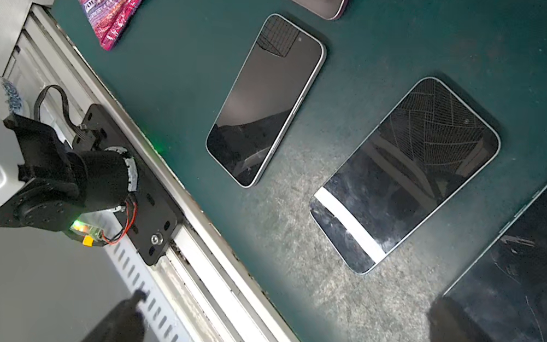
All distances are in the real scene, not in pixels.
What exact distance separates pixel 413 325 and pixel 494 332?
54 millimetres

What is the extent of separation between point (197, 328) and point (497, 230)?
0.958ft

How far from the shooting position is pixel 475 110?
0.26 metres

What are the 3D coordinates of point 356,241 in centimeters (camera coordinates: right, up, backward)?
(6.7, -5.0, -30.5)

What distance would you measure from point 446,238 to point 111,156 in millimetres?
339

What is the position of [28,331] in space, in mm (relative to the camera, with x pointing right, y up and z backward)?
(-341, -204, -566)

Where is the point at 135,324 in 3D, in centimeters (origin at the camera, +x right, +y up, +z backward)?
(-3.4, -3.5, -10.1)

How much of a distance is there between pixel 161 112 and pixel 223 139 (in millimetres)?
98

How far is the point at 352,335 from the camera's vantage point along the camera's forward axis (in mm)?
320

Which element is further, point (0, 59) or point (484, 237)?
point (0, 59)

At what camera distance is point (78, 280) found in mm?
504

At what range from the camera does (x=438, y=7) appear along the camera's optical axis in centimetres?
26.4

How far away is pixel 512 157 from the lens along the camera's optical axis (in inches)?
9.83

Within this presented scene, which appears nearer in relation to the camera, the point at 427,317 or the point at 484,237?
the point at 484,237

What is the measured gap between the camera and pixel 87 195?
0.38 meters

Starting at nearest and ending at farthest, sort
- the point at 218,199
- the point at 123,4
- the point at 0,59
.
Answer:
the point at 218,199
the point at 123,4
the point at 0,59

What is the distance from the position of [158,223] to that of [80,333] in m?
0.20

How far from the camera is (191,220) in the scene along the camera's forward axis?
40.1 centimetres

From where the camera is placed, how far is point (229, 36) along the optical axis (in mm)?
366

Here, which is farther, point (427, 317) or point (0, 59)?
point (0, 59)

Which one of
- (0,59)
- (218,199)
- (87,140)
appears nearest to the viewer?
(218,199)

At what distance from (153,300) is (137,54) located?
0.869ft

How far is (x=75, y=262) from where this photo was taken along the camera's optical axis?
0.51 m
